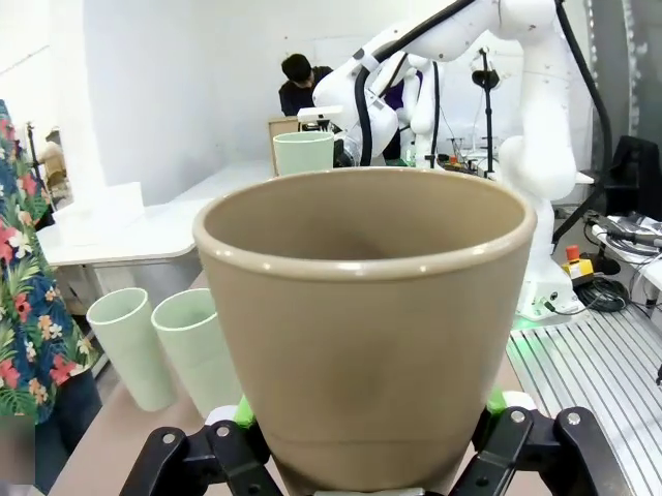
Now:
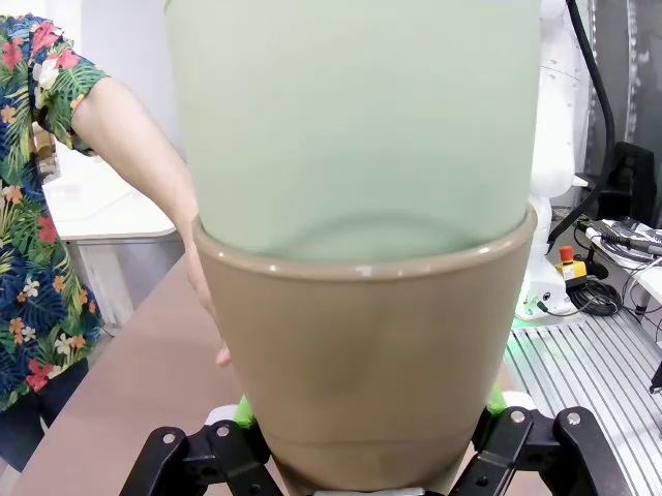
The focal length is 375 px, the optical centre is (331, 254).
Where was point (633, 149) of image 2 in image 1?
[637, 142]
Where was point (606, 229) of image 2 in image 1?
[611, 226]
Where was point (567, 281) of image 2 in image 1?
[574, 280]
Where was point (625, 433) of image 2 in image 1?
[634, 426]
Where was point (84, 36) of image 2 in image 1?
[89, 62]
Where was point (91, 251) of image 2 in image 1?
[107, 273]
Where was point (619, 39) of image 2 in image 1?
[616, 32]
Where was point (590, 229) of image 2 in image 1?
[595, 227]
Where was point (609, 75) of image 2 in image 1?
[610, 70]
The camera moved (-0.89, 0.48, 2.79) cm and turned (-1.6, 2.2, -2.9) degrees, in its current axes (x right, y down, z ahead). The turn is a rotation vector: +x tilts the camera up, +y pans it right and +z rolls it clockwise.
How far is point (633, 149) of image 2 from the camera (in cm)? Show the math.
In image 1: (637, 142)
Lens distortion: too large to triangulate
Estimated depth ≈ 201.6 cm
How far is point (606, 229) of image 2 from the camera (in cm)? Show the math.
In image 1: (611, 226)
Lens distortion: too large to triangulate
Estimated depth ≈ 93.2 cm
